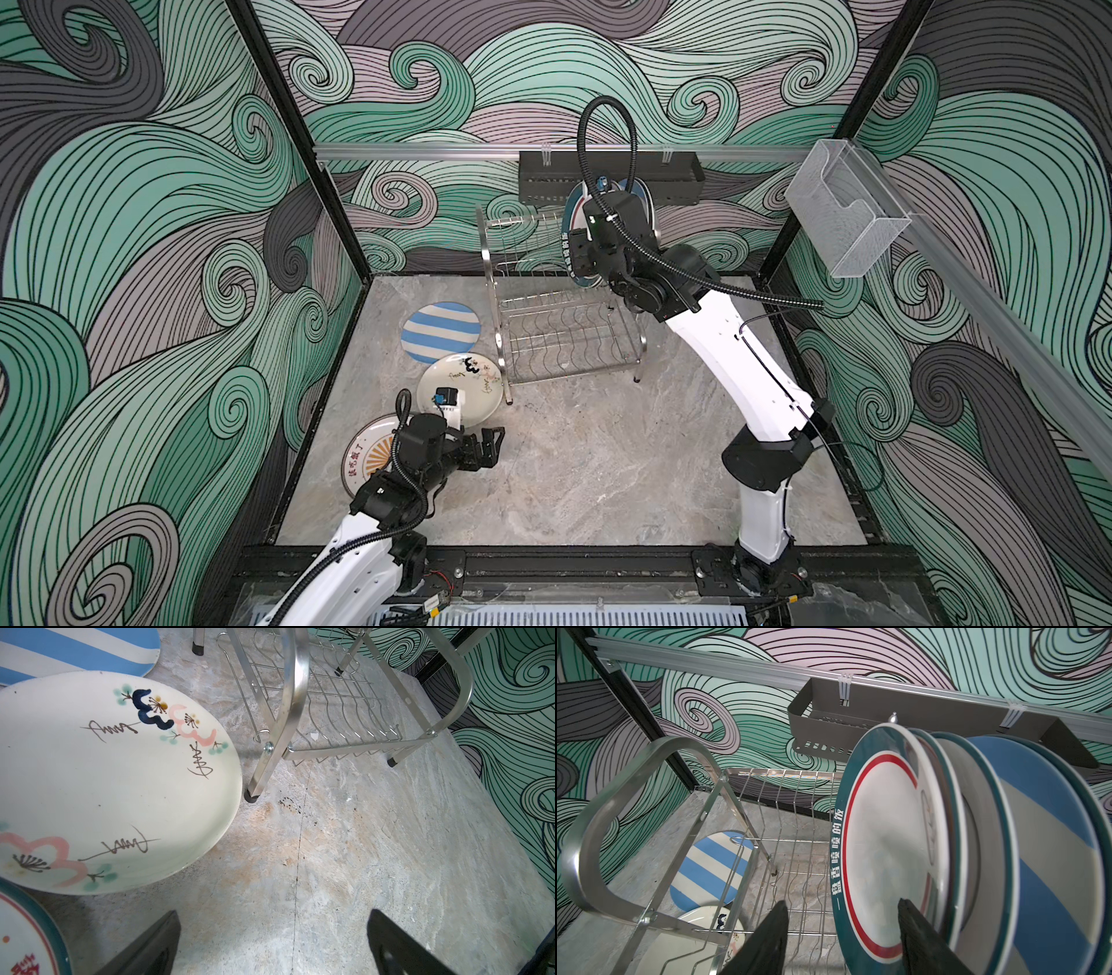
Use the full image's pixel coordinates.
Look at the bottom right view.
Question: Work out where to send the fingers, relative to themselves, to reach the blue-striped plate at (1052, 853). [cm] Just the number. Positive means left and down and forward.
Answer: (-11.0, -1.8, 1.6)

